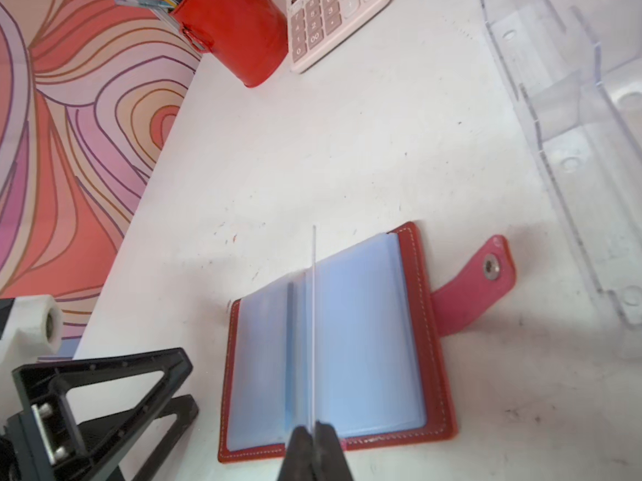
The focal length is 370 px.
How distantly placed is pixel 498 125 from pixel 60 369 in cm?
26.0

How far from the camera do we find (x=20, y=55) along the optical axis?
51.3cm

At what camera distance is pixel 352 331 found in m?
0.206

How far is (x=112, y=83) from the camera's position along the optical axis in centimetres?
60.2

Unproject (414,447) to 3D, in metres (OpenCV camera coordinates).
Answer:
(0.041, 0.087, 0.168)

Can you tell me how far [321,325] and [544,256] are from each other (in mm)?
120

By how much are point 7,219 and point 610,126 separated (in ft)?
2.133

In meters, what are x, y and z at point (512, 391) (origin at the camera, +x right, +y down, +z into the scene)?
(0.077, 0.057, 0.153)

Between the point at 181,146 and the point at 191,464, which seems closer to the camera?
the point at 191,464

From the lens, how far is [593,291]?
149 mm

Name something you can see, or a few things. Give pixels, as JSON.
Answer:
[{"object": "clear acrylic tiered stand", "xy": [603, 134]}]

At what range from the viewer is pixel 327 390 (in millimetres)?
200

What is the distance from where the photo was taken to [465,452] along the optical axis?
15.5cm

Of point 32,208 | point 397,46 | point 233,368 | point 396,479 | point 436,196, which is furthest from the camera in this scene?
point 32,208

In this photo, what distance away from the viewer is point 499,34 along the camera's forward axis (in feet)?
0.758

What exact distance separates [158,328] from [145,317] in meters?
0.039

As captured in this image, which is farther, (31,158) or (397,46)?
(31,158)

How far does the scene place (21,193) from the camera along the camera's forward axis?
1.660ft
